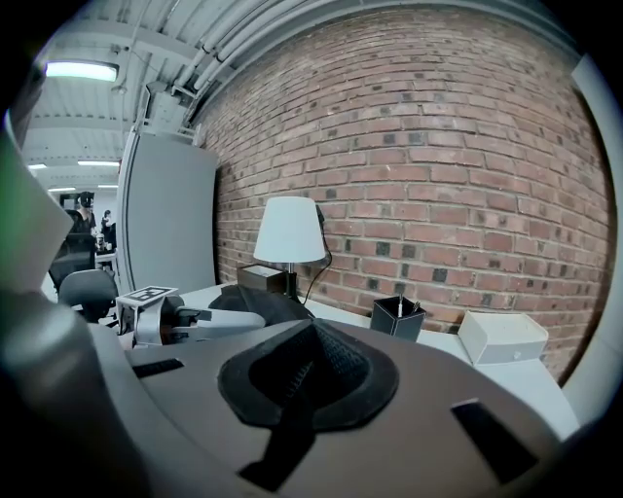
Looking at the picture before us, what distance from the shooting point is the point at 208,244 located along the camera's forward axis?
819 millimetres

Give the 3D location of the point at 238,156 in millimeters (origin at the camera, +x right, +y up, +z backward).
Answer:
(-446, 552, -751)

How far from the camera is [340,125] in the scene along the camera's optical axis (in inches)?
17.44

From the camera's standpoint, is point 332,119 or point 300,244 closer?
point 300,244

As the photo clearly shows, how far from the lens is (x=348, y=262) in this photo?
0.484m

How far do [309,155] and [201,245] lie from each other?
0.794m

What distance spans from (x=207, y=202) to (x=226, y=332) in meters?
0.922

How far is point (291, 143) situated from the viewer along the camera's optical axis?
0.554m

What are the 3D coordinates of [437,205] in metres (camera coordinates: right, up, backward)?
(0.351, 0.117, -0.332)

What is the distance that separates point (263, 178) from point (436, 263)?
0.769 m

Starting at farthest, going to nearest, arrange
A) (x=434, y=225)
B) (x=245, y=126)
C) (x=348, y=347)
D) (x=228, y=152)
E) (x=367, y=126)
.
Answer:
(x=228, y=152)
(x=245, y=126)
(x=367, y=126)
(x=434, y=225)
(x=348, y=347)

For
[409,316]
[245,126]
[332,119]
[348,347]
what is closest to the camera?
[348,347]

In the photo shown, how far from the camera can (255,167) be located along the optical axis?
678mm

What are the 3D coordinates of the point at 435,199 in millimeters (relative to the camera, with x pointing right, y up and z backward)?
(346, 134, -333)

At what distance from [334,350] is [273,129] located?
0.858 m

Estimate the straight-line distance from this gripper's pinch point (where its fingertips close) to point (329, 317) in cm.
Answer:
38.2

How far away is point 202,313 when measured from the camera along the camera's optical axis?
0.452 feet

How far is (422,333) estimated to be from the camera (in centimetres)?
33.7

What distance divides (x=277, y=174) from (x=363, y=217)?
422 millimetres

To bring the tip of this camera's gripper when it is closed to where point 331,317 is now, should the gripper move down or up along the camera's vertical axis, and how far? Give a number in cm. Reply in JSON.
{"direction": "down", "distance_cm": 17.3}

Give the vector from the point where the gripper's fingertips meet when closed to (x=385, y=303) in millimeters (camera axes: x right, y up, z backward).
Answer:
(188, -87, -222)

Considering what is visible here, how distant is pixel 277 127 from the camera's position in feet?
1.923

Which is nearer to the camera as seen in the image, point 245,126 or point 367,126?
point 367,126

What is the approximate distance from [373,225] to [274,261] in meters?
0.311

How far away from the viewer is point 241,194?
74.9 centimetres

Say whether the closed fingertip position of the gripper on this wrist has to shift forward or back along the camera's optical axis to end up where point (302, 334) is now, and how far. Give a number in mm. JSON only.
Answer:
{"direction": "back", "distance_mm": 19}

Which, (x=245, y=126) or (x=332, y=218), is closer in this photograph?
(x=332, y=218)
